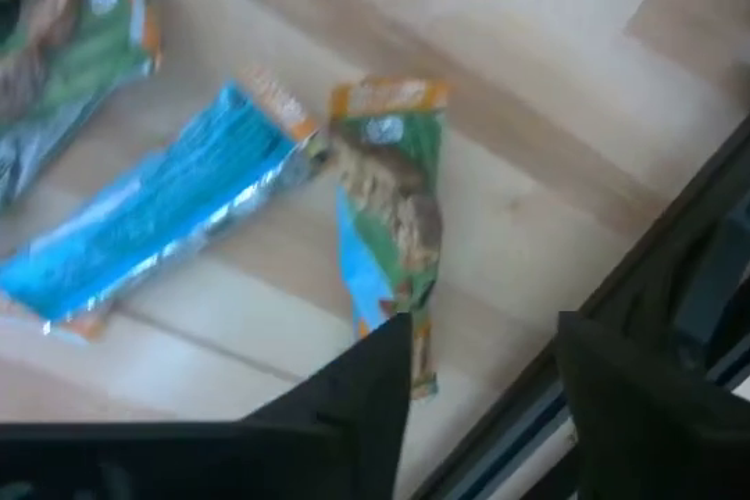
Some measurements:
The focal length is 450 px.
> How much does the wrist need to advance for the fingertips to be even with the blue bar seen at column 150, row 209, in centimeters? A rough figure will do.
4
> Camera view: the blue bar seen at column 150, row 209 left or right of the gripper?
left
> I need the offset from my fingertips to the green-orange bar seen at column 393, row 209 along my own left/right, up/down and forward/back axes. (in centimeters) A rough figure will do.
3 to the left / 2 up / 4 forward
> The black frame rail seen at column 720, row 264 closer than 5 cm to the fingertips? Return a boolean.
false
